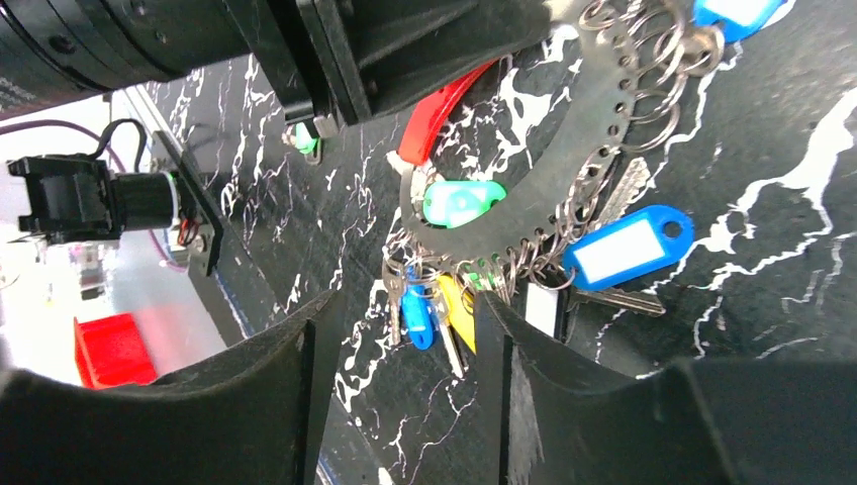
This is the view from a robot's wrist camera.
Of the two ends of the x-interval covering the small blue tag at x=635, y=247 and the yellow-tagged key at x=462, y=322, which, right or left, is set by the small blue tag at x=635, y=247?
a: right
b: left
Answer:
a: right
From the camera's view, is the claim 'the small blue tag at x=635, y=247 is not right of the yellow-tagged key at x=462, y=322' mistaken?
a: yes
b: no
Answer:
a: yes
